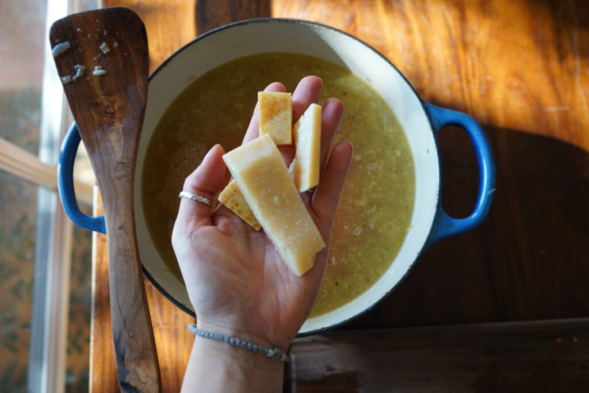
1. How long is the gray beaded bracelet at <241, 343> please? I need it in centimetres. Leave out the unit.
7.1
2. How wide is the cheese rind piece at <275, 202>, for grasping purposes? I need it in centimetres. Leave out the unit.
3.4
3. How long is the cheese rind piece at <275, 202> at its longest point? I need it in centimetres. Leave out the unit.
9.7
